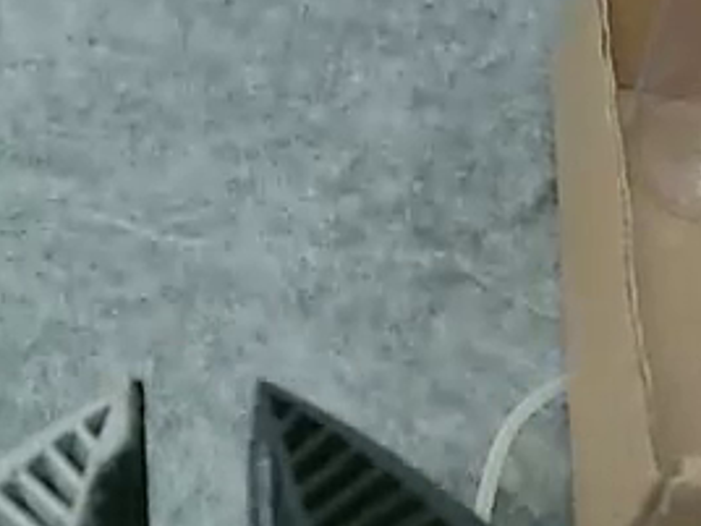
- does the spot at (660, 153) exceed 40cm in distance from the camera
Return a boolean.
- false
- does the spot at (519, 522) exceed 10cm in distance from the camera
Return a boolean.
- true
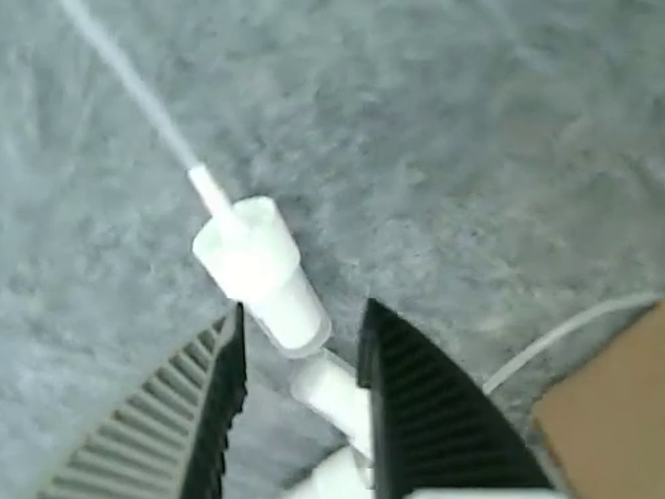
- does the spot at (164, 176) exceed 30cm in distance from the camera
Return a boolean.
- false
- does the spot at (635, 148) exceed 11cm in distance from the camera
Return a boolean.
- true
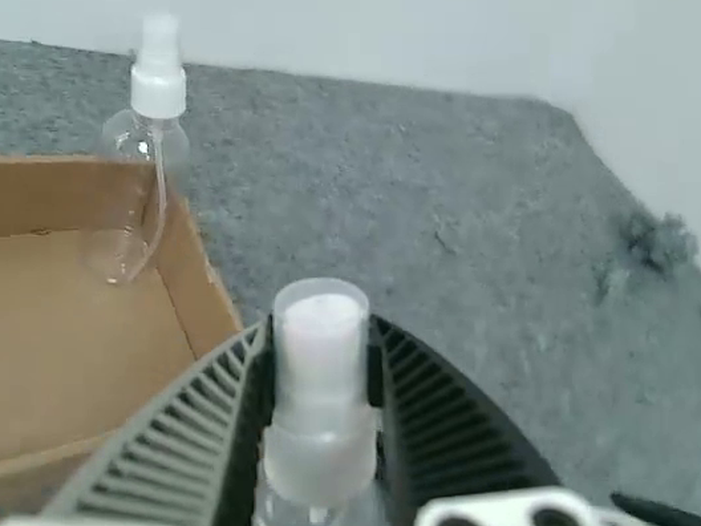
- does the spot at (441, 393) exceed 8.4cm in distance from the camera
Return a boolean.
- true
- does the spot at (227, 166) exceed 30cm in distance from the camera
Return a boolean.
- true
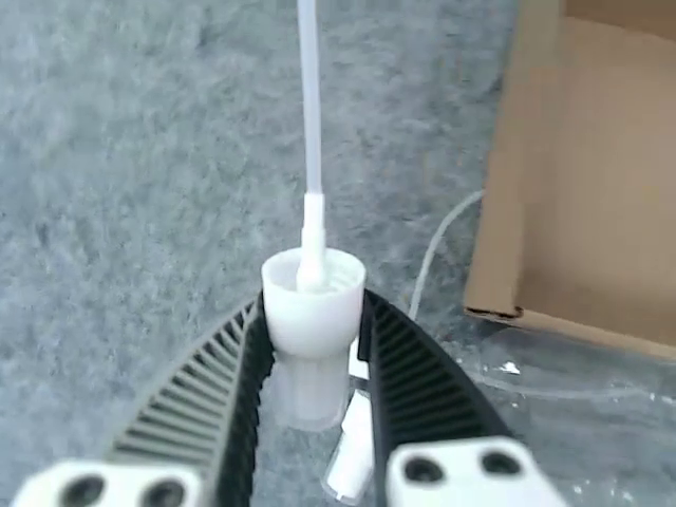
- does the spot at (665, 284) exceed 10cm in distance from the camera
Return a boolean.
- true
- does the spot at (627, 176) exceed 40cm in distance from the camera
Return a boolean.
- false
